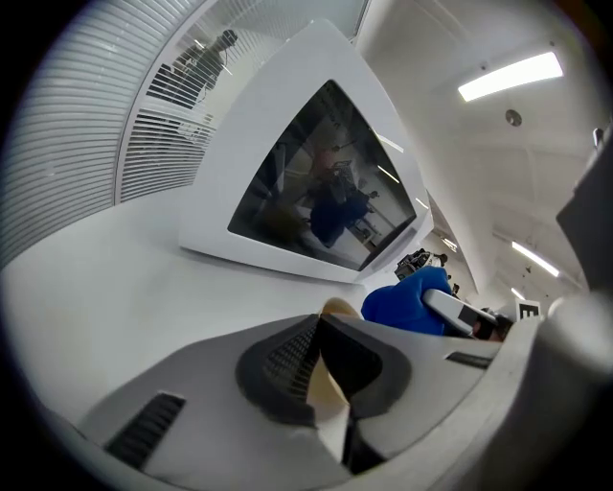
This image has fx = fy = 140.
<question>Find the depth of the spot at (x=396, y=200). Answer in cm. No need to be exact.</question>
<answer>20 cm</answer>
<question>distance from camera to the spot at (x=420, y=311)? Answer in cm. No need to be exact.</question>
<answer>14 cm</answer>
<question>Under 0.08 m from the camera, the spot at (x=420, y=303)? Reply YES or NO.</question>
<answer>NO</answer>
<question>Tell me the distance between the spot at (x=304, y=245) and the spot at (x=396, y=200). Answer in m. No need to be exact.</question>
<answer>0.15 m</answer>
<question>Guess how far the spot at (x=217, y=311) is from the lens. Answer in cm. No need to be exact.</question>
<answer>12 cm</answer>
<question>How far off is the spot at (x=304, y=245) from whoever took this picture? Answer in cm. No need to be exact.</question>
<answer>19 cm</answer>
